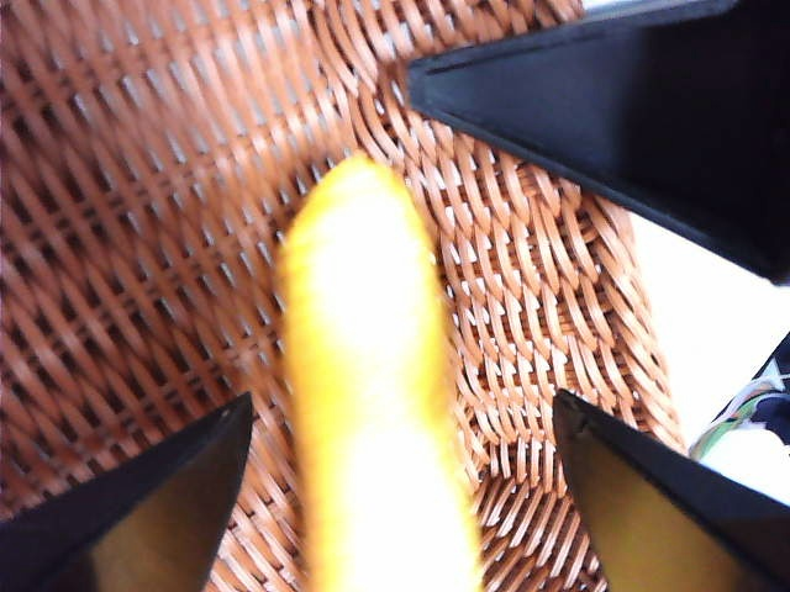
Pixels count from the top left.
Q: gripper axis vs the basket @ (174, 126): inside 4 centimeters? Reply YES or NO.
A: NO
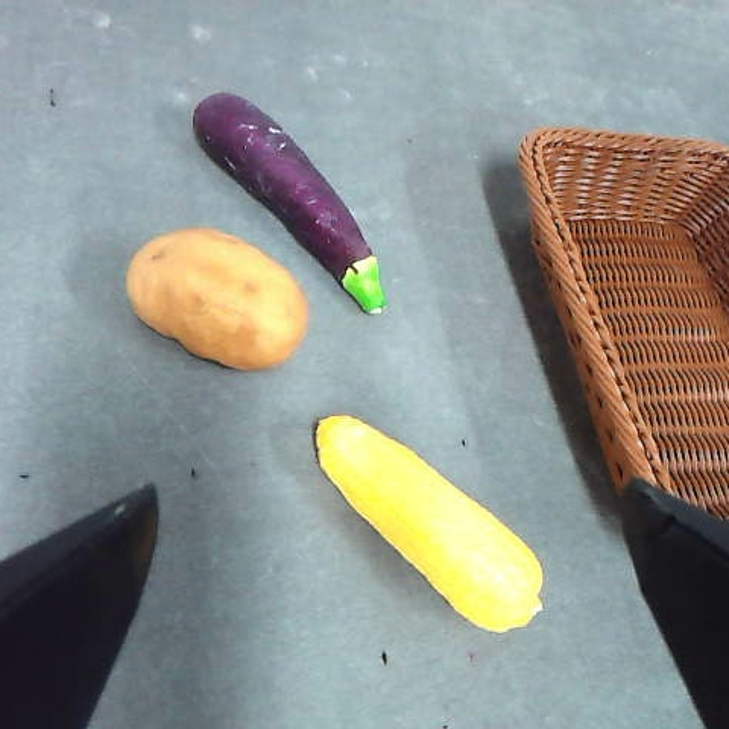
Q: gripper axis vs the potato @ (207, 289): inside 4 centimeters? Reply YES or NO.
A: NO
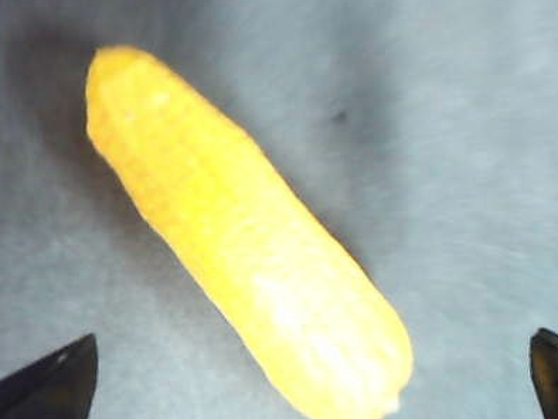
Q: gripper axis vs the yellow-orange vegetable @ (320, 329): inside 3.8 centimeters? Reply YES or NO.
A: YES
